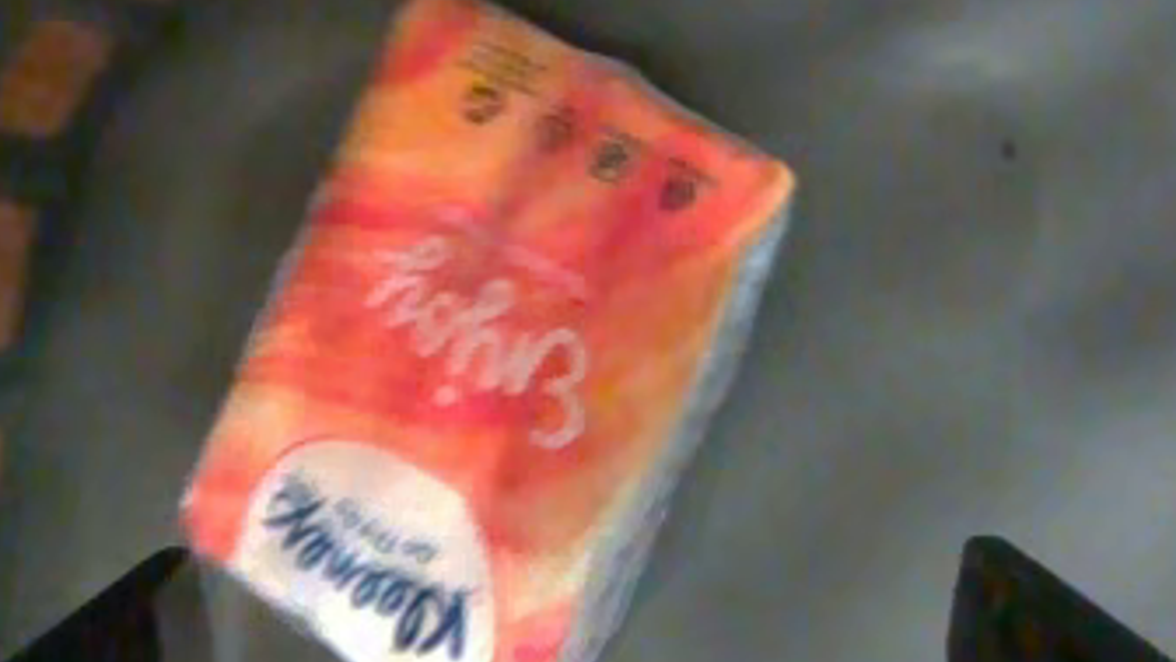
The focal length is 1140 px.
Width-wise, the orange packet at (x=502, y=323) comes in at 5.4 centimetres.
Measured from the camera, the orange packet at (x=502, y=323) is 12.9 centimetres away.
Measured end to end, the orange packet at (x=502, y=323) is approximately 7.7 centimetres.
